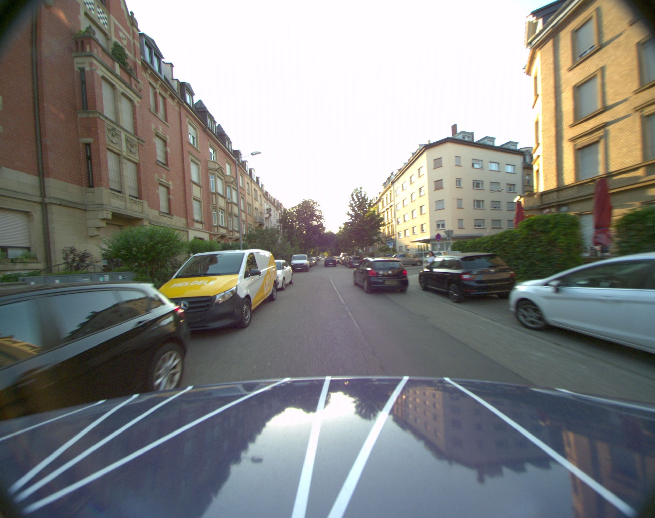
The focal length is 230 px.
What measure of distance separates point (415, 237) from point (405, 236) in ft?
13.6

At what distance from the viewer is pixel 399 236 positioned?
46334mm

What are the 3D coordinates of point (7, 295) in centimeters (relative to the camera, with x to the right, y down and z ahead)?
(-618, 65, 443)

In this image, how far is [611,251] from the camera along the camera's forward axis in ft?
21.8

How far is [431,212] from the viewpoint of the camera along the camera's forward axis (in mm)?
32516

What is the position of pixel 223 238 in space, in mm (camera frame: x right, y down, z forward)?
(-12186, -2647, 26609)

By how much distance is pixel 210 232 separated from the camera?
78.4 ft

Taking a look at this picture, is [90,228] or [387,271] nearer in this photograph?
[387,271]

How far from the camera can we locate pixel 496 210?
34074 mm

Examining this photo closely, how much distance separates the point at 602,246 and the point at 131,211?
75.2ft

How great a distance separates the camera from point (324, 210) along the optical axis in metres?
51.9

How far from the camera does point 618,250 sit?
6571 millimetres

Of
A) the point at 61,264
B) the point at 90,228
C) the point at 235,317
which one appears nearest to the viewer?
the point at 235,317

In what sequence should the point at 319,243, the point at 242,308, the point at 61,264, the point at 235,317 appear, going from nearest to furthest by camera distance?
the point at 235,317 < the point at 242,308 < the point at 61,264 < the point at 319,243

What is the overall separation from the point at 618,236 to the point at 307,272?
21.6 m

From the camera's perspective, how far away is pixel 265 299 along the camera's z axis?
7252mm

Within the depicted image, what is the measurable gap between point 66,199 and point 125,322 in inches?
501

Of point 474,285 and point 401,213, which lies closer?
point 474,285

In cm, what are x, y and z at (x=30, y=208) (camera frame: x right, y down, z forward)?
(-1195, -212, 921)

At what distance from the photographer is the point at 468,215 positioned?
1254 inches

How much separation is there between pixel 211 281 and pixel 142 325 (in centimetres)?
276

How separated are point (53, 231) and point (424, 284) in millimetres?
15579

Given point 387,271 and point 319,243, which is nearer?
point 387,271
